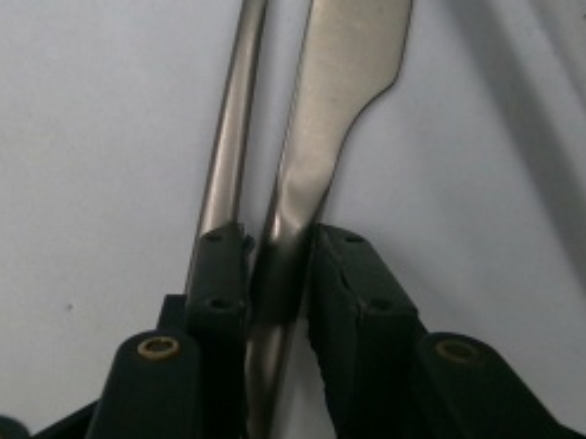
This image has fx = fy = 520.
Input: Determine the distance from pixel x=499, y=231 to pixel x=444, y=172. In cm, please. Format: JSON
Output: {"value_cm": 1.7}
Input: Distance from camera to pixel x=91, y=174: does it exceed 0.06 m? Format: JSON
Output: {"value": true}
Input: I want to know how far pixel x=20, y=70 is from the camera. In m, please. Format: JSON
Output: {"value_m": 0.104}
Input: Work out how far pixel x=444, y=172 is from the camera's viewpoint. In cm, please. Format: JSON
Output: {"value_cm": 11.1}
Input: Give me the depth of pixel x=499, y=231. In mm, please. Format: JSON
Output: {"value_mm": 113}
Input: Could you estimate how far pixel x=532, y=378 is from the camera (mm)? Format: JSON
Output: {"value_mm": 116}
